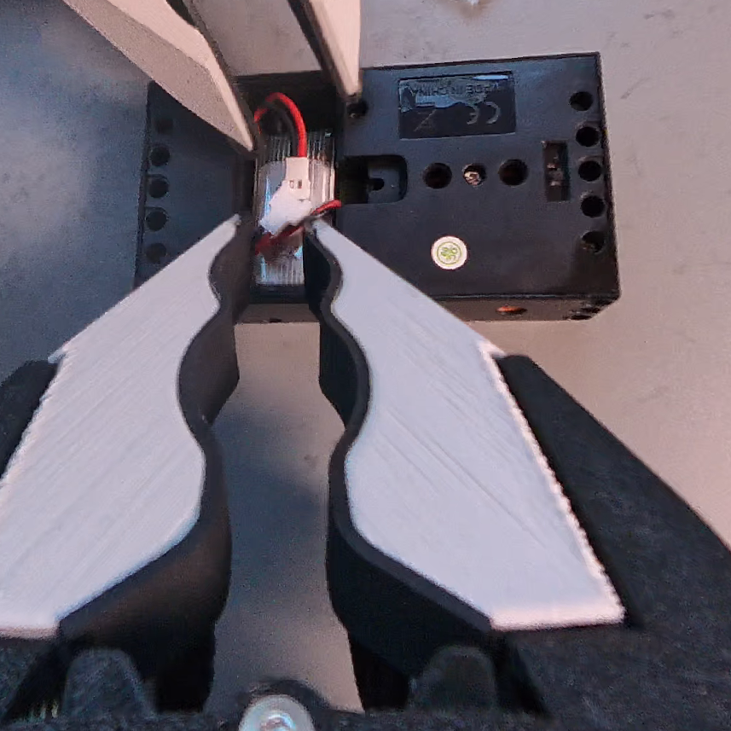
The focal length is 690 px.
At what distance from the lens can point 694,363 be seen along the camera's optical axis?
16.8 cm

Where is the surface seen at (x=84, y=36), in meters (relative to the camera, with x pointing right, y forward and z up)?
(-0.083, 0.183, 0.097)

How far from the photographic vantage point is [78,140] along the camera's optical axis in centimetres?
18.0

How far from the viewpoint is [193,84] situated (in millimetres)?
134

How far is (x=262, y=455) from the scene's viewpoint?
169mm

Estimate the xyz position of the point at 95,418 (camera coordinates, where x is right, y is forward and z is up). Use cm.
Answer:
(-3.4, 8.3, -0.6)

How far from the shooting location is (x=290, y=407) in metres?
0.170

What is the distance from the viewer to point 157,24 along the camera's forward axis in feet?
0.403

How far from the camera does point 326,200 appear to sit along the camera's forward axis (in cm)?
15.0

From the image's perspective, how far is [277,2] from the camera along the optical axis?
18.2 cm

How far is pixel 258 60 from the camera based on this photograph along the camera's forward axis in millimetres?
181
